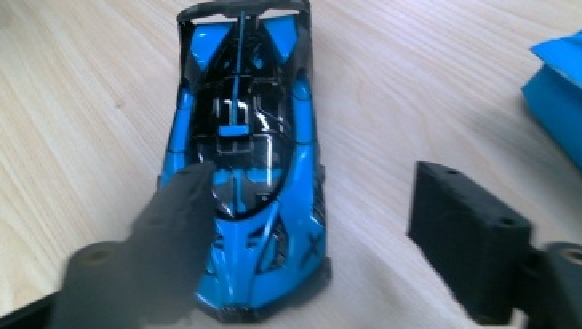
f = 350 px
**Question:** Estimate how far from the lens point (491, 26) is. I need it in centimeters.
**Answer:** 20.1 cm

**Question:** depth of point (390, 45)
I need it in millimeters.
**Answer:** 199 mm

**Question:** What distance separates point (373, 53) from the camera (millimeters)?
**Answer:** 198 mm

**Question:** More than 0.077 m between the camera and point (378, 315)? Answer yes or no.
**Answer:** yes

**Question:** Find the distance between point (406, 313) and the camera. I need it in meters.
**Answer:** 0.127 m

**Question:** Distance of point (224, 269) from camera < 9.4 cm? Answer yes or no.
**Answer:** no

